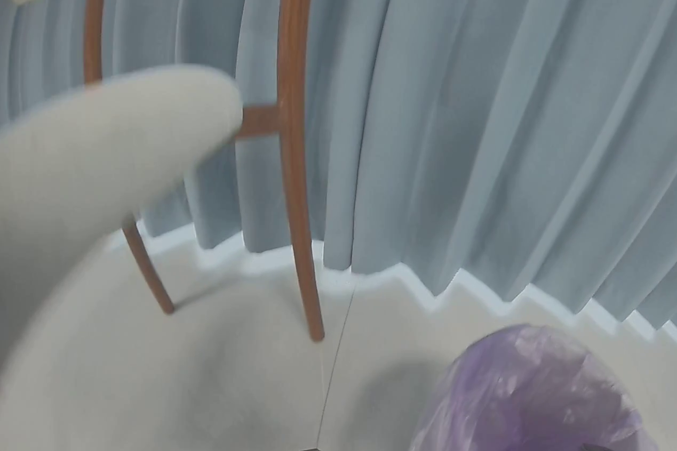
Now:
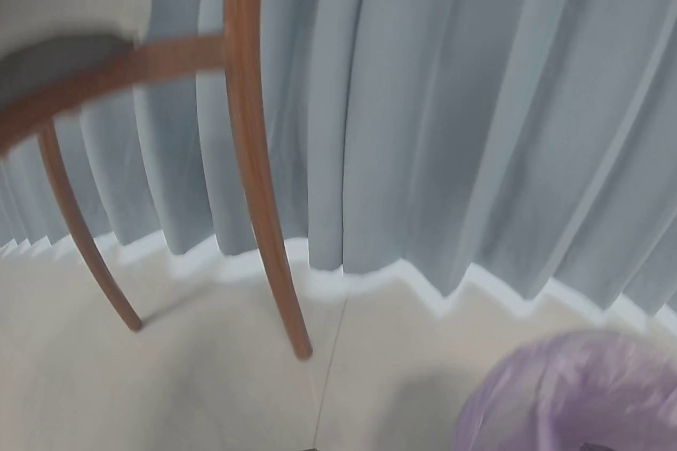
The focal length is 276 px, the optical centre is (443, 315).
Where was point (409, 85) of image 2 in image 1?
[412, 123]
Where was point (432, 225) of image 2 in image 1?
[427, 236]
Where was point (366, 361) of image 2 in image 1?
[368, 345]
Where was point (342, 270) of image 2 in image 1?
[350, 270]
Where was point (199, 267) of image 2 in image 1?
[225, 260]
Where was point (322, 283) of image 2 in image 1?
[333, 280]
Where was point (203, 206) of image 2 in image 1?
[232, 207]
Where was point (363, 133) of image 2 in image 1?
[373, 162]
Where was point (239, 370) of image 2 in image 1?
[262, 349]
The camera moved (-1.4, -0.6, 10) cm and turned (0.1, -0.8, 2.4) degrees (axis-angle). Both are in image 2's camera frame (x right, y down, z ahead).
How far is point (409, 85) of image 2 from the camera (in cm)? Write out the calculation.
In image 1: (412, 123)
Lens distortion: too large to triangulate
Estimated depth ~ 30.9 cm
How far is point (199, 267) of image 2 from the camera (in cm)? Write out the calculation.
In image 1: (225, 260)
Lens distortion: too large to triangulate
Estimated depth ~ 45.8 cm
